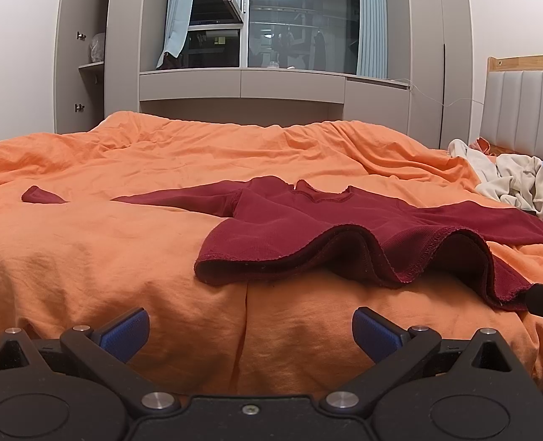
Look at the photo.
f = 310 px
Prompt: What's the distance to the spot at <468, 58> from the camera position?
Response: 68.1 in

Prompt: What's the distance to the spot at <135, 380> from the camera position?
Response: 2.5 in

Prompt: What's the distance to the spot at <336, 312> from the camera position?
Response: 8.1 in

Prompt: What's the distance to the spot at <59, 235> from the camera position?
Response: 8.8 in

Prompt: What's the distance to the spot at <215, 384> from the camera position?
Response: 8.1 in

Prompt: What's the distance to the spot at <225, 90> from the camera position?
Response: 73.1 in

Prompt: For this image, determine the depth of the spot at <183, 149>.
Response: 44.3 in

